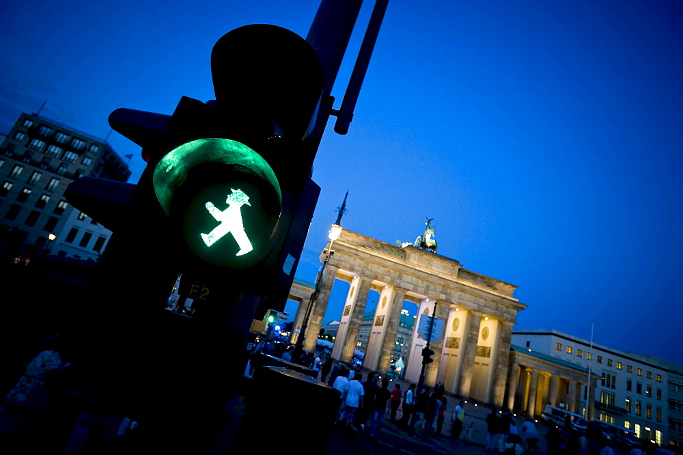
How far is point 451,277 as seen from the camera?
3744cm

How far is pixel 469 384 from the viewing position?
113 ft

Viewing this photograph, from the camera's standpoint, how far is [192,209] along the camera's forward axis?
44.0 inches

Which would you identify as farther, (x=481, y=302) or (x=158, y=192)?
(x=481, y=302)

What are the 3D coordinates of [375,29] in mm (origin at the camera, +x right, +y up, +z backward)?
(240, 1410, -2271)

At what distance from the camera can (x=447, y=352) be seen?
39.9 meters

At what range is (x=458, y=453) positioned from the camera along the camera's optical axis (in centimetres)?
1198

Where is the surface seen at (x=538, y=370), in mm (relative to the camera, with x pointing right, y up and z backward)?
(25624, -18607, -41562)

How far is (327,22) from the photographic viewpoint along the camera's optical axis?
2.48 meters

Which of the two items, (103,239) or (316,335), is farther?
(103,239)

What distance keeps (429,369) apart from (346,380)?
1127 inches

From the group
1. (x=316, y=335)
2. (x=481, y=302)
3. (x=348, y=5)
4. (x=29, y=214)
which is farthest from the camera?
(x=29, y=214)

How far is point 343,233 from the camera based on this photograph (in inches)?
1421

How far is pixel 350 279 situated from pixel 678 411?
73675 mm

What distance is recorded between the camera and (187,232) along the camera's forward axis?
1.10 metres

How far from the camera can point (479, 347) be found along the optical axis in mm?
40375

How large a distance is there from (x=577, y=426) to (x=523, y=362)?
15535mm

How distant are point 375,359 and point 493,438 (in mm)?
20377

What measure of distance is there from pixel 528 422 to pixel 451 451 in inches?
162

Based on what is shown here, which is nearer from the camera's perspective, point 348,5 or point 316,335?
point 348,5

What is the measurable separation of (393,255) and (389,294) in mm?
4509

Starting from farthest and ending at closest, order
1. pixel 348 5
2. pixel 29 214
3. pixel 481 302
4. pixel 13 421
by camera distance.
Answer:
1. pixel 29 214
2. pixel 481 302
3. pixel 13 421
4. pixel 348 5

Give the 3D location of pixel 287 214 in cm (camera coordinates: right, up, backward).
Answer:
(-21, 5, -127)
